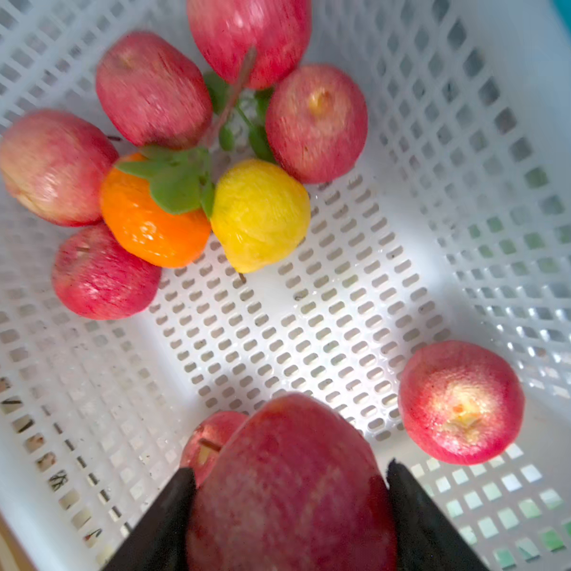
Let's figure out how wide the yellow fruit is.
5.2 cm

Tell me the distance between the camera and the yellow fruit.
15.6 cm

